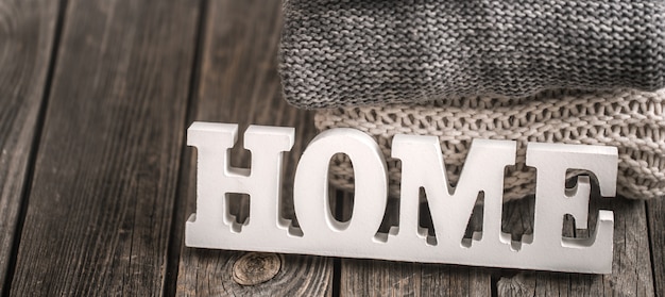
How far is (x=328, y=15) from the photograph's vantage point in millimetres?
662

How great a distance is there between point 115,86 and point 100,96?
0.07 feet

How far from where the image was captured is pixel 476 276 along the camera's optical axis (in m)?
0.71

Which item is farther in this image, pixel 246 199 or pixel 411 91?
pixel 246 199

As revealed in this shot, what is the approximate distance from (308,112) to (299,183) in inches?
7.6

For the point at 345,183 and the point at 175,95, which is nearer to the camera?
the point at 345,183

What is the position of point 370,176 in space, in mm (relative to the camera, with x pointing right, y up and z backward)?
(32, -23, -690)

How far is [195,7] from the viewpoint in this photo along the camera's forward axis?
0.99 m

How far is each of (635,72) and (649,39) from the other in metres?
0.03

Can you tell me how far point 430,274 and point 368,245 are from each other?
6cm

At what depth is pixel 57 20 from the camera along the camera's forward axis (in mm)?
980

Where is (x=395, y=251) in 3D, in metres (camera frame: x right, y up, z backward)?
(0.05, -0.09, -0.70)

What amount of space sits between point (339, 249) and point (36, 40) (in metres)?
0.48

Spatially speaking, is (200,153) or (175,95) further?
(175,95)

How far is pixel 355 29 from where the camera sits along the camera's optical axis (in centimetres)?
66

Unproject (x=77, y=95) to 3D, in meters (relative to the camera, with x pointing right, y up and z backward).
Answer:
(-0.28, 0.06, -0.90)

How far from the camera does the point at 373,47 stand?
66 cm

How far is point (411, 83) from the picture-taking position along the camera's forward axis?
2.17ft

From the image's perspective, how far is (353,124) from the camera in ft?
2.34

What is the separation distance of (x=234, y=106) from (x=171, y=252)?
200 mm

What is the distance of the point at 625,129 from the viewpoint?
2.26ft
